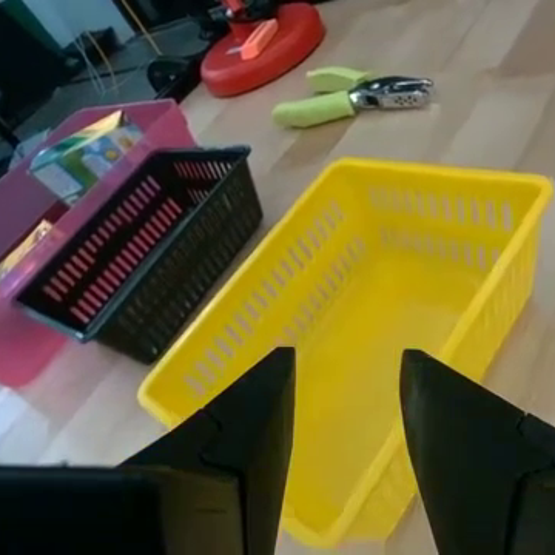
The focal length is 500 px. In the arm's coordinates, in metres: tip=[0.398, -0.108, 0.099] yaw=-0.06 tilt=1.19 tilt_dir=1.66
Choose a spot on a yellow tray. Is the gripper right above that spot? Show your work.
Yellow tray: at (449, 232)
Spot straight below the gripper: (440, 540)
Gap right in the picture ≈ 0.037 m
Gap up in the picture ≈ 0.123 m
Picture right, in the arm's axes = (cos(yaw), sin(yaw)) = (cos(-0.06), sin(-0.06)) = (0.998, -0.060)
Picture up, in the arm's axes = (-sin(yaw), cos(yaw)) = (0.060, 0.998)
Move = gap right · picture right + gap up · picture up = 0.037 · (0.998, -0.060) + 0.123 · (0.060, 0.998) = (0.044, 0.121) m
New position = tip + move = (0.398, -0.108) + (0.044, 0.121) = (0.442, 0.013) m
Length of the move = √(0.044² + 0.121²) = 0.129 m
Lined up (within 0.02 m)? 0.129 ≥ 0.02, so no
